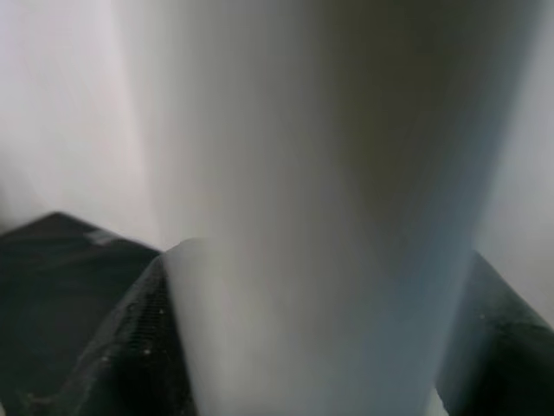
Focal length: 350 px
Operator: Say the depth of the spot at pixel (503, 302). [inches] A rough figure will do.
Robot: Approx. 3 inches
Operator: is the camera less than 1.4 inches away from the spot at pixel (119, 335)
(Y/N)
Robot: N
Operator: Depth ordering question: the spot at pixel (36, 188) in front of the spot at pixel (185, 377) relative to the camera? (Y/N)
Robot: N
